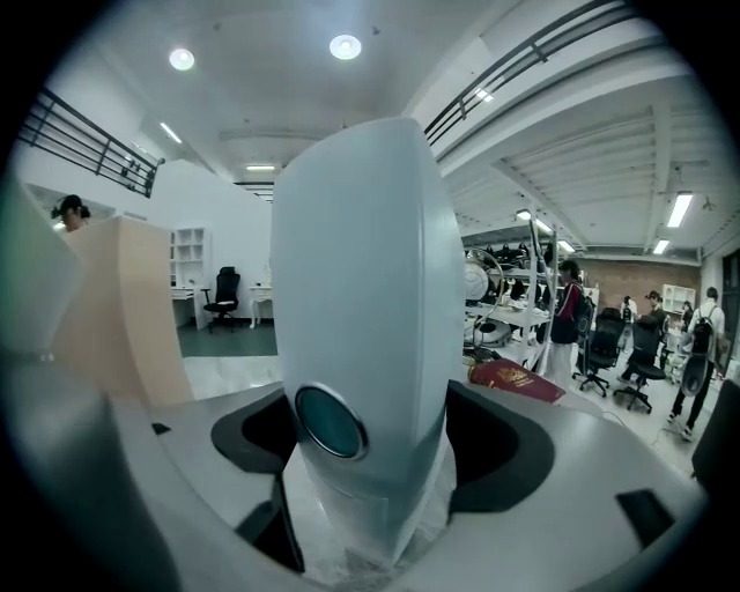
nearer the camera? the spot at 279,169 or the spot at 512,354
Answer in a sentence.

Measured from the camera, the closer of the spot at 279,169 and the spot at 512,354 is the spot at 512,354.

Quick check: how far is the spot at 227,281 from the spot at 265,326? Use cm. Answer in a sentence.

Taking depth into account, the spot at 227,281 and the spot at 265,326 are 113 centimeters apart.

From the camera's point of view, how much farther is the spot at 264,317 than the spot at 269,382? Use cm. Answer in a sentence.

The extra depth of the spot at 264,317 over the spot at 269,382 is 272 centimeters.

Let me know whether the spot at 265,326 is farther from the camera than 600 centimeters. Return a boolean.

False

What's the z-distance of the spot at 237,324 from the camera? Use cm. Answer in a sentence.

The spot at 237,324 has a depth from the camera of 283 centimeters.

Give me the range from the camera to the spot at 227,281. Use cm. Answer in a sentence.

The range from the camera to the spot at 227,281 is 268 centimeters.

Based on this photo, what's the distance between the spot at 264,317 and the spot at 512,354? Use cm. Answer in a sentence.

The spot at 264,317 and the spot at 512,354 are 394 centimeters apart.

